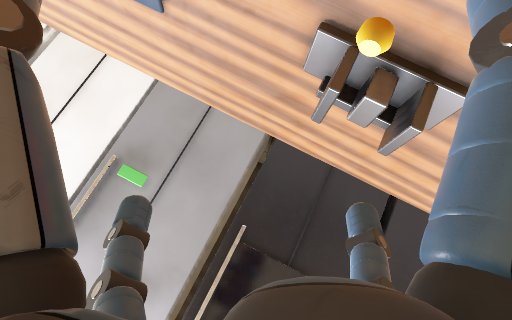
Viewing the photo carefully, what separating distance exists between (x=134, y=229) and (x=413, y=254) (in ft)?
7.18

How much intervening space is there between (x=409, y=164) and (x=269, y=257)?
1.52m

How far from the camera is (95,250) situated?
188.0 centimetres

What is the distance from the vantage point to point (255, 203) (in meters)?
2.03

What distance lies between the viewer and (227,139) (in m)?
2.15

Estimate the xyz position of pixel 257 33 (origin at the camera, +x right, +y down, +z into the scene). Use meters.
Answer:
(0.002, -0.165, 0.415)

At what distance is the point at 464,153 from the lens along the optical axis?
63 millimetres

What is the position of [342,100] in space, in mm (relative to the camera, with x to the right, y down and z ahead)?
(106, -73, 390)

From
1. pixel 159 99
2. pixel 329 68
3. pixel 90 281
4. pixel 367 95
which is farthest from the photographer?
pixel 159 99

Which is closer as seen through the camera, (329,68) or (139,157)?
(329,68)

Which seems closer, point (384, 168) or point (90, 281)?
point (384, 168)

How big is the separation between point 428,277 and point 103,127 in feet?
7.61

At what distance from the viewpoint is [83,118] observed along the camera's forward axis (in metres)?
2.12

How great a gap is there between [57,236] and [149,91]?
237.6cm

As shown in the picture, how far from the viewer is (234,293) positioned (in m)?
1.84

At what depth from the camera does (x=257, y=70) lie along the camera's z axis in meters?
0.49

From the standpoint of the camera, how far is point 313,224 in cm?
202.0

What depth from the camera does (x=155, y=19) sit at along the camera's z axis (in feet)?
1.64

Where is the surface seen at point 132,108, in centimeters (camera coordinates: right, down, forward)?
(-84.3, -35.2, 217.1)

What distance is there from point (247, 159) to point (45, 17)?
1.51m

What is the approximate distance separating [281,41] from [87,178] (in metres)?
1.99

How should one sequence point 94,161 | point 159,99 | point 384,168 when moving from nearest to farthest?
point 384,168, point 94,161, point 159,99

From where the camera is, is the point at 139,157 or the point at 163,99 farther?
the point at 163,99
